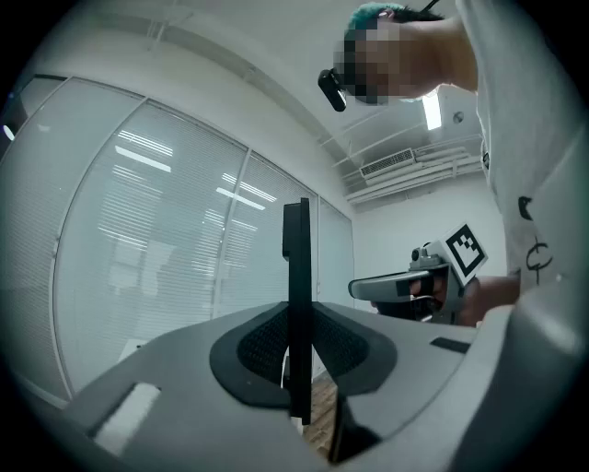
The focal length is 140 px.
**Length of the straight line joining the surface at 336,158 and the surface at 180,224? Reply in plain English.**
The actual distance between the surface at 336,158 and the surface at 180,224 is close to 278.6 centimetres.

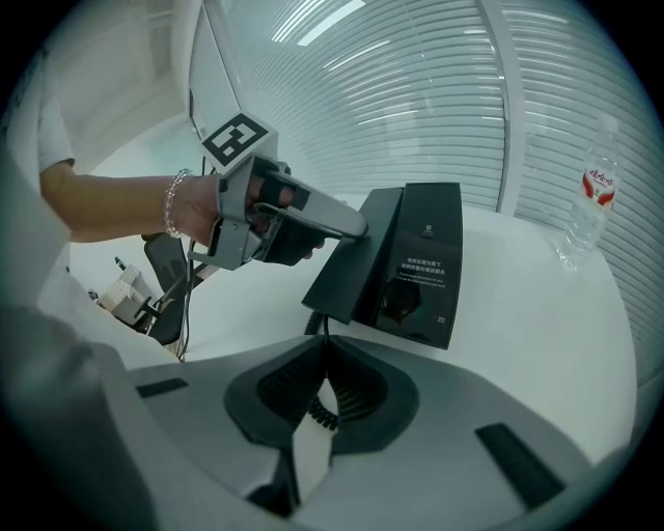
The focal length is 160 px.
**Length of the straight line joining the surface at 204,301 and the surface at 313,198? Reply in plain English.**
The actual distance between the surface at 204,301 and the surface at 313,198 is close to 36.2 centimetres.

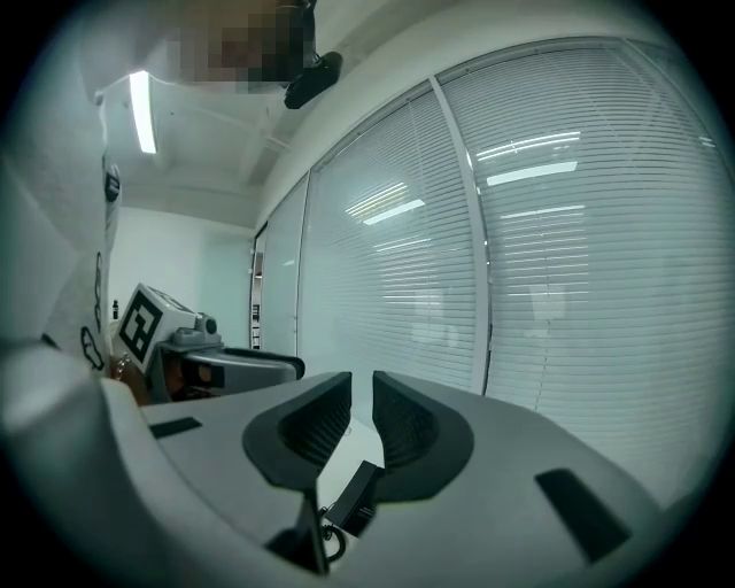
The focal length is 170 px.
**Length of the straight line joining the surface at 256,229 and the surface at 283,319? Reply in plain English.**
The actual distance between the surface at 256,229 and the surface at 283,319 is close to 203.2 centimetres.

